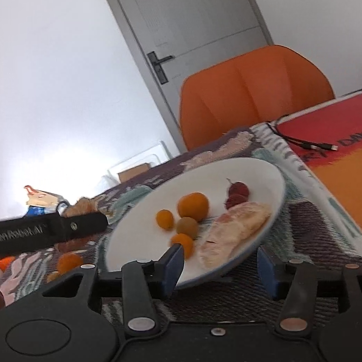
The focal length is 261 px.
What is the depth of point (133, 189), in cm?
50.2
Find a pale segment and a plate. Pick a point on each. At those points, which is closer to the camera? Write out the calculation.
Pale segment: at (234, 232), depth ≈ 23.5 cm
Plate: at (141, 246), depth ≈ 28.8 cm
Comparison: 23.5 < 28.8
Closer: pale segment
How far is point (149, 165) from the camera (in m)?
1.767
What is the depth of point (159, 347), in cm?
4.9
